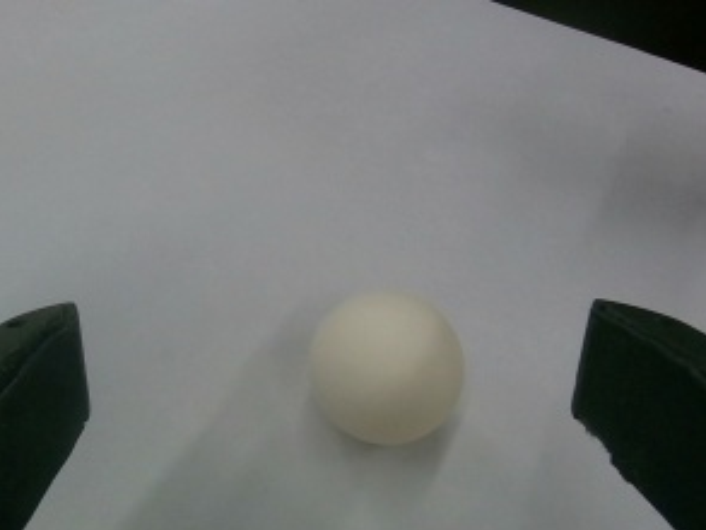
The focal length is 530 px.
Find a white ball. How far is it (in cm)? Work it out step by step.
Position in the image: (384, 355)
Edges: (312, 369), (461, 369)
Size in the image = 461 - 312 = 149 px
Physical size ≈ 3.7 cm
Depth = focal length · physical size / size in the image = 530 · 3.7 / 149 = 13.2 cm
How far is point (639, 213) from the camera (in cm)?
24.3
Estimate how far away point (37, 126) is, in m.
0.226
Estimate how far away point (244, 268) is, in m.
0.186
